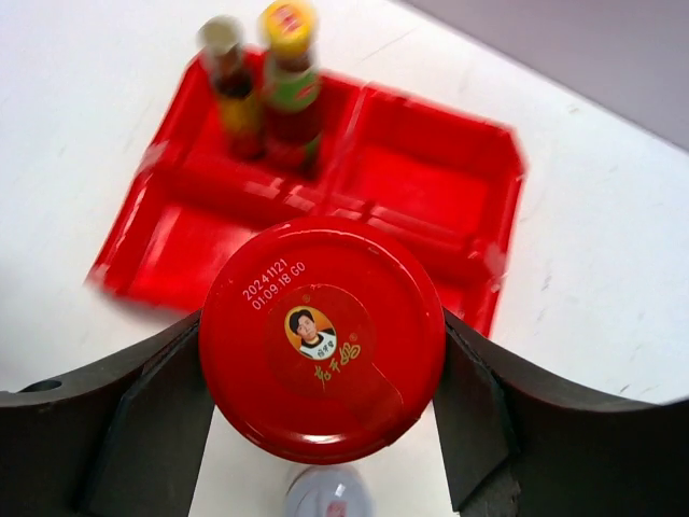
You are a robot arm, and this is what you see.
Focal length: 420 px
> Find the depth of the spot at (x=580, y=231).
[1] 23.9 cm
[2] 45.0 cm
[2]
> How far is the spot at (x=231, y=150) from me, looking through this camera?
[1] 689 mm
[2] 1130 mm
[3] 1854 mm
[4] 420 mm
[4]
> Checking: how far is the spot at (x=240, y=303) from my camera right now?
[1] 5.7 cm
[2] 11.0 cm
[2]
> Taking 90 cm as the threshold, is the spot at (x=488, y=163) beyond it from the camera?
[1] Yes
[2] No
[2]
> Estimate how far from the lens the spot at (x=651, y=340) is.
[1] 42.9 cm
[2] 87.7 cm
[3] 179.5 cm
[1]
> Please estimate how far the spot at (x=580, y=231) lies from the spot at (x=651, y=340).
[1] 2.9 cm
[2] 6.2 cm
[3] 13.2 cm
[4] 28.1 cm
[3]
